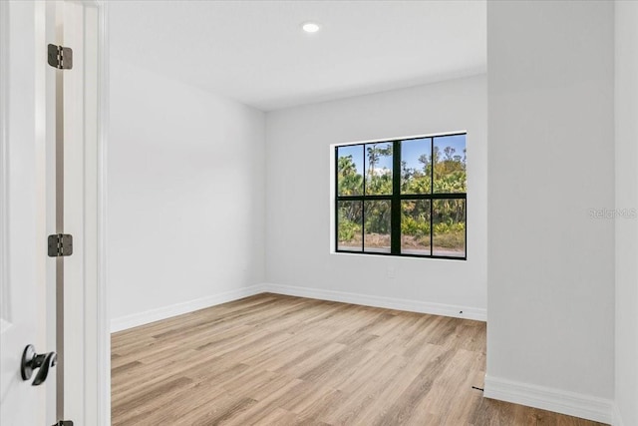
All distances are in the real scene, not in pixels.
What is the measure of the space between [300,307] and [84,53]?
11.7 ft

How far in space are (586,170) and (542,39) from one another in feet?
2.63

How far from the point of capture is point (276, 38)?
3.22m

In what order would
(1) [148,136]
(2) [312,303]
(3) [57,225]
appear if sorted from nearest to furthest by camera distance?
(3) [57,225] → (1) [148,136] → (2) [312,303]

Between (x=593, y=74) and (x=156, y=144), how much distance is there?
12.3ft

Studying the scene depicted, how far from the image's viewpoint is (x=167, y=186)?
4.16 meters

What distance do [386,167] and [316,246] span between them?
4.52ft

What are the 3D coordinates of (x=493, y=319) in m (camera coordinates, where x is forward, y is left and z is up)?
(2.35, -1.07, -0.65)

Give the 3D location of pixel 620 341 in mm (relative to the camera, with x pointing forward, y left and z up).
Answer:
(1890, -1481, -631)

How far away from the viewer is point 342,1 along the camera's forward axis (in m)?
2.68

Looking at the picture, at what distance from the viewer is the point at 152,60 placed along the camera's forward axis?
3.67 metres

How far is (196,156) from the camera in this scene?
4.48 metres

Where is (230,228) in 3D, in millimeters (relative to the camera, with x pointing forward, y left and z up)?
(4945, 1134, -205)

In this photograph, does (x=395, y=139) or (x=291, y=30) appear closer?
(x=291, y=30)

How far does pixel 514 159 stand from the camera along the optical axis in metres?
2.31

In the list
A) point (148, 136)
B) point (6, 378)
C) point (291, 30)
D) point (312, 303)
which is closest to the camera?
point (6, 378)

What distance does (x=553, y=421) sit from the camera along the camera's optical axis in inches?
81.4

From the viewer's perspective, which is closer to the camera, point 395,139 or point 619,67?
point 619,67

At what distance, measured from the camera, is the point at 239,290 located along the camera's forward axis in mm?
5055

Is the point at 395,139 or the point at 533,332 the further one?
the point at 395,139

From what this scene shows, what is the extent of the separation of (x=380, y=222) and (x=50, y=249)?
3757 millimetres

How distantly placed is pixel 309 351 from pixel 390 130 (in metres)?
2.72

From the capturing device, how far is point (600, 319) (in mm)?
2082
